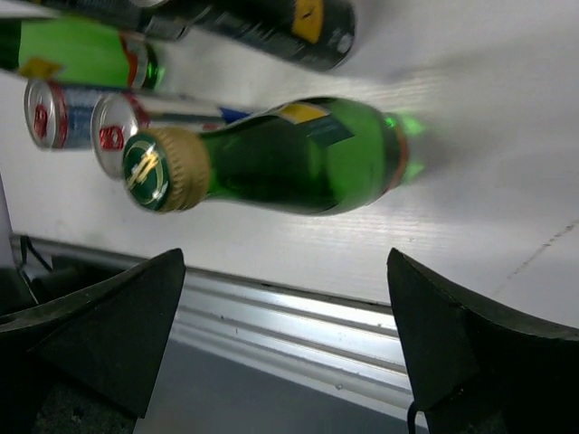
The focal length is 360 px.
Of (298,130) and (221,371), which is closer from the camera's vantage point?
(298,130)

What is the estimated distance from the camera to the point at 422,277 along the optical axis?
0.355ft

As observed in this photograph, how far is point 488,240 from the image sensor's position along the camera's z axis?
0.228 m

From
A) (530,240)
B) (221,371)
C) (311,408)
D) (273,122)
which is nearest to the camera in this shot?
(273,122)

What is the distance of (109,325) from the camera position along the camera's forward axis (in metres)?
0.093

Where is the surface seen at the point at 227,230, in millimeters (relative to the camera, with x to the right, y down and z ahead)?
(-69, 15, 356)

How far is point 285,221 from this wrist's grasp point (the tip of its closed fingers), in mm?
166

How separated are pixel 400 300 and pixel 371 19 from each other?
199 millimetres

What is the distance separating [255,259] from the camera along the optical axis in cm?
34.3

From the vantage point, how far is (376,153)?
18.3 centimetres

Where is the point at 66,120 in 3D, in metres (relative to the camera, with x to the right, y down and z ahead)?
(-0.162, -0.066, 0.247)

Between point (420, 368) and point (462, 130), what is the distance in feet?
0.547

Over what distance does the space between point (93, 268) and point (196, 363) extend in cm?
22.3

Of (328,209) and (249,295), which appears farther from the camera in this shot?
(249,295)

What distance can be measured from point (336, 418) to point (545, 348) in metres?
0.322

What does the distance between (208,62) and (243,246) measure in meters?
0.175

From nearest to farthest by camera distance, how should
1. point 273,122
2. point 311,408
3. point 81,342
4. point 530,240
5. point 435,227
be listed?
point 81,342 → point 273,122 → point 530,240 → point 435,227 → point 311,408

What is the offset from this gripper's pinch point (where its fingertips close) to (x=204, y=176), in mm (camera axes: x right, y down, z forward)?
(-24, -31, -35)

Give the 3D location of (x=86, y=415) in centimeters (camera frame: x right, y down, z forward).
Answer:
(-5.0, 4.8, 8.4)

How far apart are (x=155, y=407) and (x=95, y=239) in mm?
258

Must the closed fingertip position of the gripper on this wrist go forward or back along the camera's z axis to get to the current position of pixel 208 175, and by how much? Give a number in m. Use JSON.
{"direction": "back", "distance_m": 0.034}

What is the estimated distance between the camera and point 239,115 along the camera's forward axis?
277 millimetres

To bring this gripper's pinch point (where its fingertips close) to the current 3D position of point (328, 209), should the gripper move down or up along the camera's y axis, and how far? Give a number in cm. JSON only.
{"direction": "up", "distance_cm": 2.1}

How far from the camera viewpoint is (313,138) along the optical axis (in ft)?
0.494

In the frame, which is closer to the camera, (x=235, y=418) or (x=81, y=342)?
(x=81, y=342)

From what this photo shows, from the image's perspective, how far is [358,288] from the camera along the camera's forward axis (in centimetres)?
28.7

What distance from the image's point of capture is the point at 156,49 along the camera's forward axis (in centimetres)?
36.1
